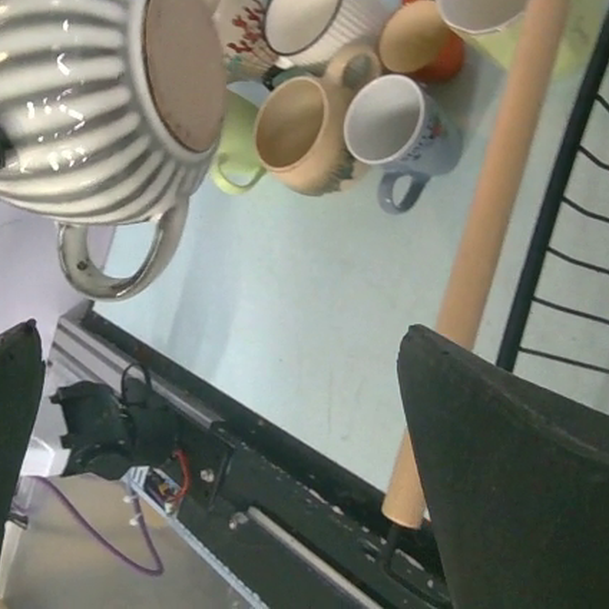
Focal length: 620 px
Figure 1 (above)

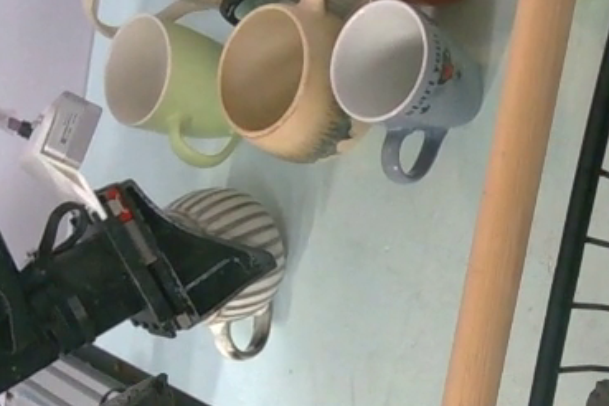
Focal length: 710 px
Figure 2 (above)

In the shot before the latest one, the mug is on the right.
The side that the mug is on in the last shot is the right.
